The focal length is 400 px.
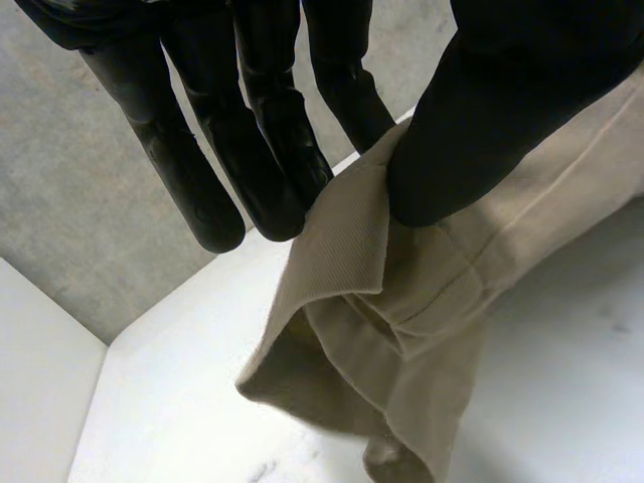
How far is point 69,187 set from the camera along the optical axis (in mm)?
714

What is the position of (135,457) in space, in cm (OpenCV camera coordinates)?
(-20.4, 23.1, 42.5)

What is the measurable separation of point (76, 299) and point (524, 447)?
81.3 centimetres

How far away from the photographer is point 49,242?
2.388ft

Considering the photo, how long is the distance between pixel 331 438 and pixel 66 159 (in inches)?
26.84

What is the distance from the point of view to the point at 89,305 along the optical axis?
782 mm

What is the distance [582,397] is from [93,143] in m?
0.789

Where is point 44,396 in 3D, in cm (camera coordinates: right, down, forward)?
(-39.7, 21.7, 55.8)

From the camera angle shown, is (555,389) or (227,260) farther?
(227,260)

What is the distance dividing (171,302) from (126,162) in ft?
0.914

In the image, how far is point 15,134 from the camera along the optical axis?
2.181ft

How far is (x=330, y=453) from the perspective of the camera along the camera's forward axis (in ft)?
0.958

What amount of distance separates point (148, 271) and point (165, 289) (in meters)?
0.052

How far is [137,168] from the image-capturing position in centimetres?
74.3

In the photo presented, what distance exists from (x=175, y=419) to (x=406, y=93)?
2.555 ft

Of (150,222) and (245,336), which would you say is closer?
(245,336)

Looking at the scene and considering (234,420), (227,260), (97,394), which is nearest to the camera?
(234,420)

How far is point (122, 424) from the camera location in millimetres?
501

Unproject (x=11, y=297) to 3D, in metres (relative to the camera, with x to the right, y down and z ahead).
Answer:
(-0.522, 0.088, 0.655)

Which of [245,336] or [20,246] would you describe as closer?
[245,336]

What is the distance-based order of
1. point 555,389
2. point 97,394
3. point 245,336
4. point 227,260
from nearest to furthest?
1. point 555,389
2. point 245,336
3. point 97,394
4. point 227,260

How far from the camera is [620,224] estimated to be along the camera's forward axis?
30.1 centimetres

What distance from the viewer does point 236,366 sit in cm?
45.2
